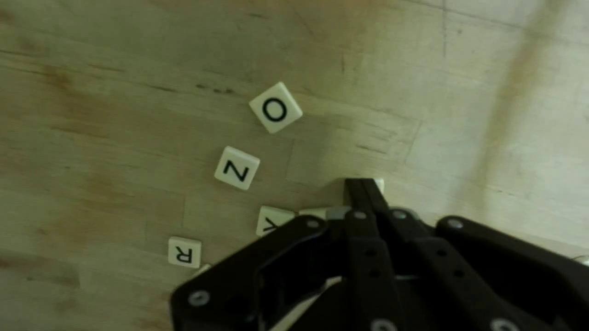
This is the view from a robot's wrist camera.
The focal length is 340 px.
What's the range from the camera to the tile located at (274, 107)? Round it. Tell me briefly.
In this image, the depth of the tile located at (274, 107) is roughly 0.16 m.

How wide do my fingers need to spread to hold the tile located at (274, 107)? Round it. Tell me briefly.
From the image, the width of the tile located at (274, 107) is estimated at 0.02 m.

